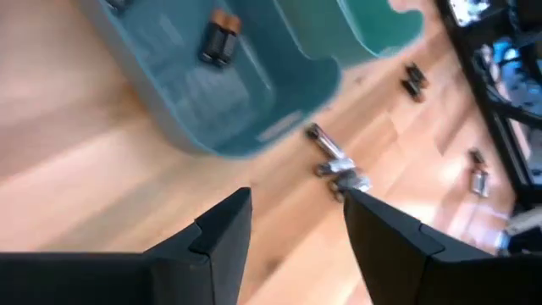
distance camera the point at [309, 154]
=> 29.4 cm.
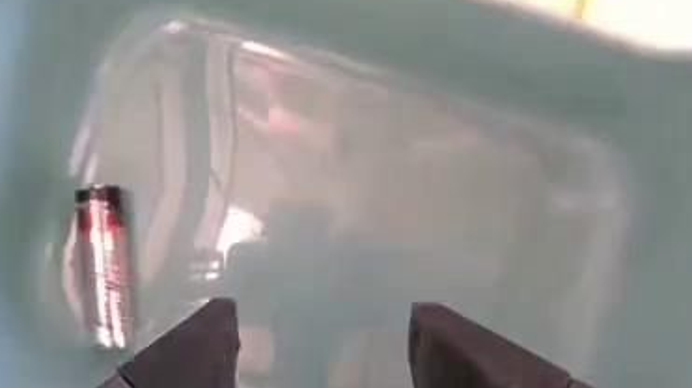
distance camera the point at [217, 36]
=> 19.1 cm.
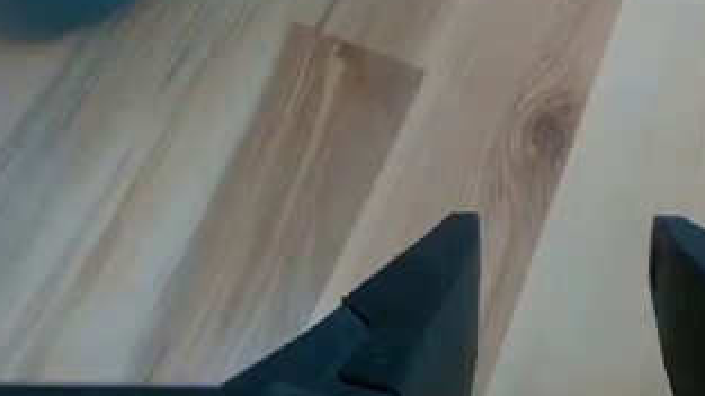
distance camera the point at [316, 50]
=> 20.0 cm.
